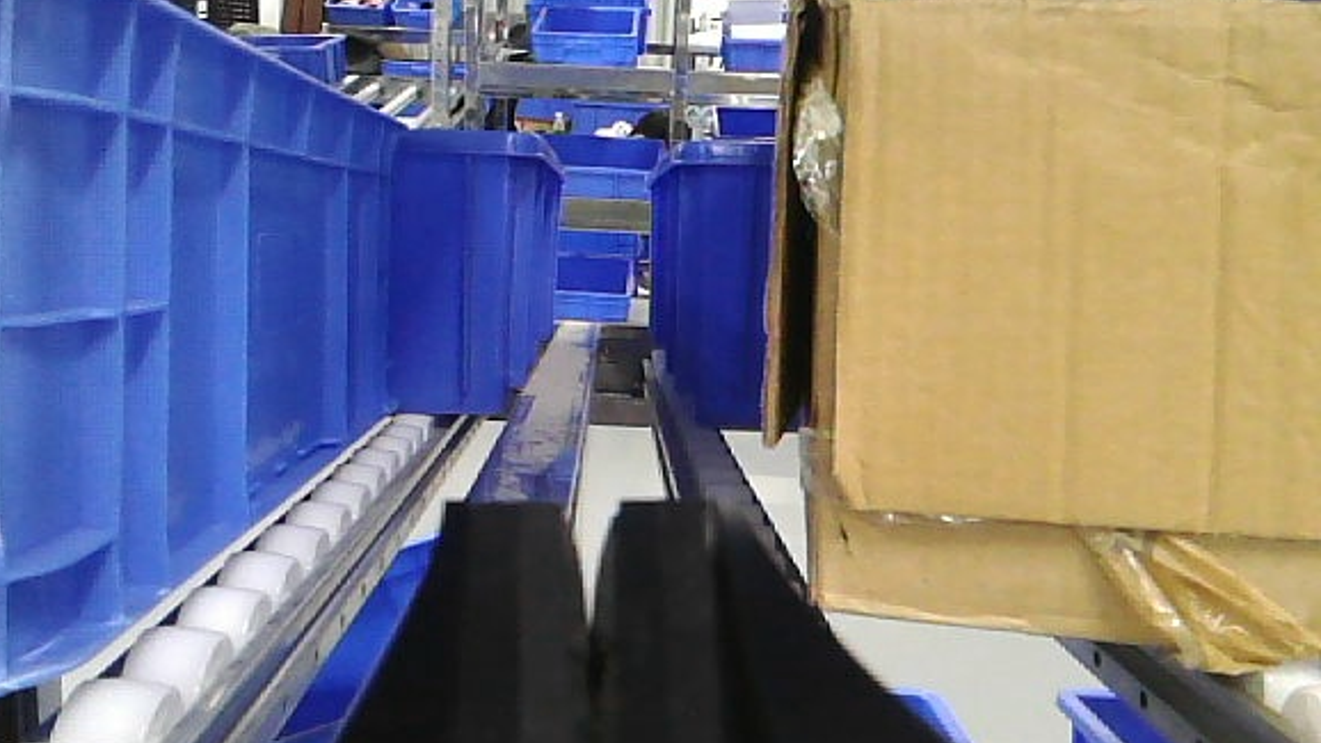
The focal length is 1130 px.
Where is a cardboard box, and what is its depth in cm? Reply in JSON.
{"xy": [1050, 323], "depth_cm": 35.1}
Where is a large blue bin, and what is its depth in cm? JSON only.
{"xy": [124, 216], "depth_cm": 29.1}
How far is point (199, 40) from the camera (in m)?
0.34
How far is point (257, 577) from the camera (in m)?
0.39
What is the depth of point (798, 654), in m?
0.09
